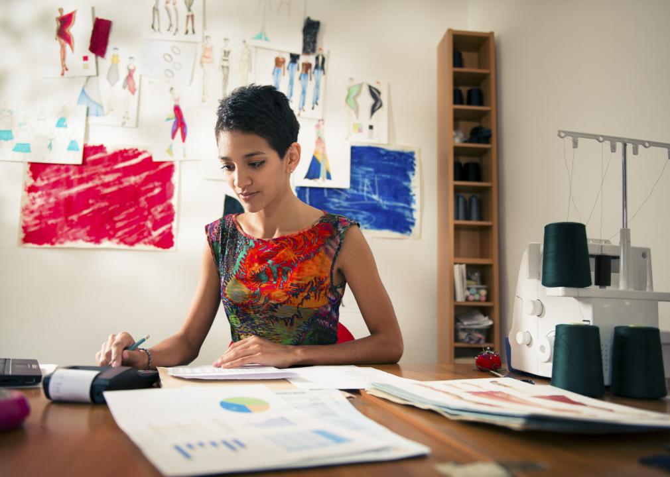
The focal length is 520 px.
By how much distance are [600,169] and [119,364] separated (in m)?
1.82

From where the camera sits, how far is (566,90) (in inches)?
90.8

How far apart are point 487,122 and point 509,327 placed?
1188mm

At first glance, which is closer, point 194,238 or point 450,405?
point 450,405

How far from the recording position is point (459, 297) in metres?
2.89

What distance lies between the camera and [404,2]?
10.8ft

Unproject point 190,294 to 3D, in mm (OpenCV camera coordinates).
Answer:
(-804, 311, 2906)

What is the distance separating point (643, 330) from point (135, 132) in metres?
2.74

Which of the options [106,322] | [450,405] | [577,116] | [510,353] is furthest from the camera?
[106,322]

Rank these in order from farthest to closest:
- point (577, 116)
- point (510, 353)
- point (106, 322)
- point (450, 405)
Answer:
1. point (106, 322)
2. point (577, 116)
3. point (510, 353)
4. point (450, 405)

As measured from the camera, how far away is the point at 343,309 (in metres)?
2.99

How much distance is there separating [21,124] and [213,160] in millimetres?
1035

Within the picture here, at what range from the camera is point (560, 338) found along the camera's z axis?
89 cm

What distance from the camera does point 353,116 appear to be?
10.3 ft

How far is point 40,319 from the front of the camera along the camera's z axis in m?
2.77

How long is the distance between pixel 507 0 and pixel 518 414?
2.88m

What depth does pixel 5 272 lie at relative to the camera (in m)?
2.77

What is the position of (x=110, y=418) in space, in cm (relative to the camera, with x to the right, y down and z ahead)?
(-27, 22, 64)

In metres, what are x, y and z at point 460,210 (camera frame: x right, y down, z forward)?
(0.72, -0.16, 3.01)

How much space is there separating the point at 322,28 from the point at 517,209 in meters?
1.59

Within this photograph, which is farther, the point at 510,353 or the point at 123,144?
the point at 123,144

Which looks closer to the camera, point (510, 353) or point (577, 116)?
point (510, 353)

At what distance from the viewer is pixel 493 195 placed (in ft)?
9.62
